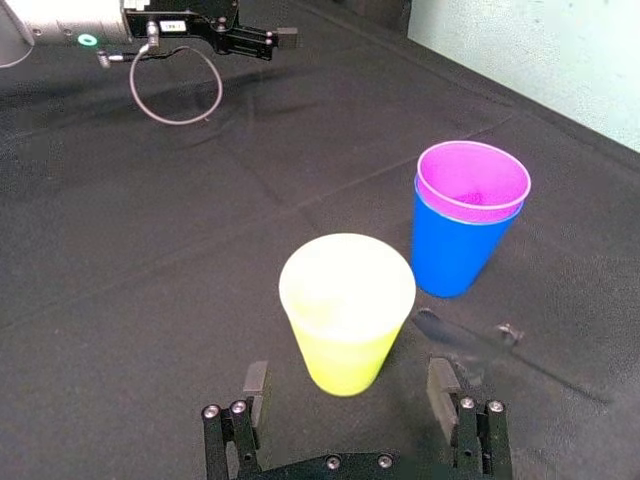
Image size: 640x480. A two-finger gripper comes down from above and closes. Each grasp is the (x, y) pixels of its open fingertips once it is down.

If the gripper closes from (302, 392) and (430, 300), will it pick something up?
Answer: Yes

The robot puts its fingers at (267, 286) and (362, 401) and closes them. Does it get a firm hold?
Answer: Yes

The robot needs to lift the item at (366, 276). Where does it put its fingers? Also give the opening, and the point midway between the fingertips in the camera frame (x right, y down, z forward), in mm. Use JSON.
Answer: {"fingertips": [[264, 312], [426, 324]], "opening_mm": 85, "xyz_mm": [11, 38, 207]}

